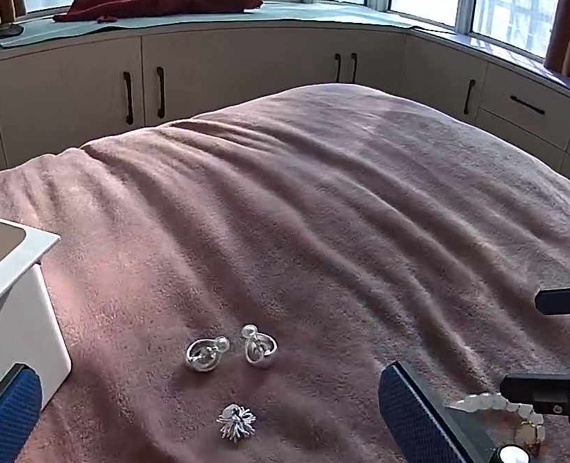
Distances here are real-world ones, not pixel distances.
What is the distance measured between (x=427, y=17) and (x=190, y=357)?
2.297 meters

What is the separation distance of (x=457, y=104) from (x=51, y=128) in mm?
1306

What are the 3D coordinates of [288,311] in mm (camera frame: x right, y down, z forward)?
(3, 51, 272)

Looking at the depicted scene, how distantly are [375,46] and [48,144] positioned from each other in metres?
1.113

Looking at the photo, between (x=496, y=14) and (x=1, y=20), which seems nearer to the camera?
(x=1, y=20)

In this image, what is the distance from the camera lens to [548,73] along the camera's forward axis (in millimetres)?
1303

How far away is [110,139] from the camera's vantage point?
476 mm

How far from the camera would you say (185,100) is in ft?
3.357

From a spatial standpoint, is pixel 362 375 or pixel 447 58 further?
pixel 447 58

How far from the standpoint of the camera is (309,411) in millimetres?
213

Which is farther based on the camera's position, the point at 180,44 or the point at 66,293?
the point at 180,44

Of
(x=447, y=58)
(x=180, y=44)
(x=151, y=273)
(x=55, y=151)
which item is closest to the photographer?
(x=151, y=273)

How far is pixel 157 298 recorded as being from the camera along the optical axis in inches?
10.65

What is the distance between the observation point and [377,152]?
0.452 meters

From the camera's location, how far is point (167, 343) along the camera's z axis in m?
0.243

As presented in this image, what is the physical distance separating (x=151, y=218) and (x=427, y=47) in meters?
1.420

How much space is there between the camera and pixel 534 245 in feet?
1.124

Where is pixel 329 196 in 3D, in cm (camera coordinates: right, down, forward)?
(3.9, -3.1, 37.3)

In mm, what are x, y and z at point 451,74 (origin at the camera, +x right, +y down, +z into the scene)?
(617, -556, 1384)

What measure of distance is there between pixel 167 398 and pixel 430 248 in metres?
0.229

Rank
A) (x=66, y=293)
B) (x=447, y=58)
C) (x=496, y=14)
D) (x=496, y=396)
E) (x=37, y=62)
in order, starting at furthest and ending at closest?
(x=496, y=14), (x=447, y=58), (x=37, y=62), (x=66, y=293), (x=496, y=396)

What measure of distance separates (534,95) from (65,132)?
1.388 meters

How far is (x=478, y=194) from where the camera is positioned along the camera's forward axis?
1.330ft
